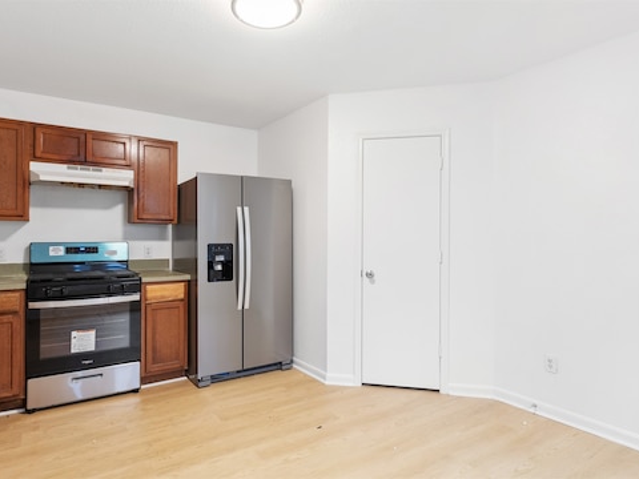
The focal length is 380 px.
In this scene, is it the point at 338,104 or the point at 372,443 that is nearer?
the point at 372,443

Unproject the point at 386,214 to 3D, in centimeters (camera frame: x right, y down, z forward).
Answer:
(54, -20, 320)

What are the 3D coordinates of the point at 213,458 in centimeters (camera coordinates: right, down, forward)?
(-60, 123, 209)

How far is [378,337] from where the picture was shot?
10.6 ft

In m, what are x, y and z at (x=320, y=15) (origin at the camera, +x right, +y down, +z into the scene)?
(0.00, -1.22, 2.08)

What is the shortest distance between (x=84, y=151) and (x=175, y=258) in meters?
1.24

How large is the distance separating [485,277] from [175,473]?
8.18 feet

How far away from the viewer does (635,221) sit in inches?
95.4

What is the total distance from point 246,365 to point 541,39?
3184 millimetres

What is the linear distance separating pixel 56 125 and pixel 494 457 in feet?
12.6

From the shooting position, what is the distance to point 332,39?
92.4 inches

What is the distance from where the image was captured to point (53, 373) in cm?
257

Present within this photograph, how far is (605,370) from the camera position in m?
2.54

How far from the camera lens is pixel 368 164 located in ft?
10.6

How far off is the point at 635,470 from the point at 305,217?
2.67 meters

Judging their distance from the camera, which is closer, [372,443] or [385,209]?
[372,443]

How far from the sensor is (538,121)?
2.82 metres

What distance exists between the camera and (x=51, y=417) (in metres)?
2.47

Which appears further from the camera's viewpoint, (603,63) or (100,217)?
(100,217)

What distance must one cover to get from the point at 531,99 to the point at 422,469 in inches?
99.6

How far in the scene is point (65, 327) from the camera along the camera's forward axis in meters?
2.63
